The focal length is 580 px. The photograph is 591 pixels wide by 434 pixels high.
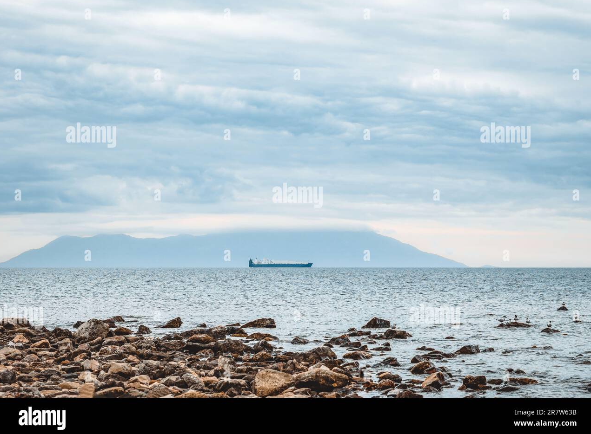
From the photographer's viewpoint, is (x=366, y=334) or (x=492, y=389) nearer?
(x=492, y=389)

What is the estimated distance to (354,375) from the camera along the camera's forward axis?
78.4 ft

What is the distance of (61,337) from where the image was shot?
32.9m

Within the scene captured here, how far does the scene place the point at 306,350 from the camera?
29.7 meters

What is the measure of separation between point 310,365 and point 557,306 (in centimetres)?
5296

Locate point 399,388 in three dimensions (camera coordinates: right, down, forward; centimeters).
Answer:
(385, 638, 2151)

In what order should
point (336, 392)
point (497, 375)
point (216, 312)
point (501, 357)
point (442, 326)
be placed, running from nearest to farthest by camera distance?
point (336, 392) → point (497, 375) → point (501, 357) → point (442, 326) → point (216, 312)

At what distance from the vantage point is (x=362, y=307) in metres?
65.4

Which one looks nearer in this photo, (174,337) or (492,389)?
(492,389)

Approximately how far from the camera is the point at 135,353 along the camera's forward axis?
1040 inches

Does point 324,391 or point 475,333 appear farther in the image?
point 475,333

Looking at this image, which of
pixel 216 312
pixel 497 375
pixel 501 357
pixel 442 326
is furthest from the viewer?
pixel 216 312

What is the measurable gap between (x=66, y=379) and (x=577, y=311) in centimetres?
5501

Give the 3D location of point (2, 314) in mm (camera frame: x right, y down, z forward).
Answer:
(-30572, 10178, 60482)

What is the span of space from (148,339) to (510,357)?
1915 centimetres

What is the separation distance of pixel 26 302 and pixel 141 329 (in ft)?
154

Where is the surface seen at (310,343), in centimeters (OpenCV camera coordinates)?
(91, 755, 3446)

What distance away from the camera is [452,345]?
33.7m

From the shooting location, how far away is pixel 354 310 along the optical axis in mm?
61067

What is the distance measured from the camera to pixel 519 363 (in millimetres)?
27661

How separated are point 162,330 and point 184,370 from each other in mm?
20289

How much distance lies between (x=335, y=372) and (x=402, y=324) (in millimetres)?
25133

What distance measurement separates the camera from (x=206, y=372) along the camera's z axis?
2309 centimetres
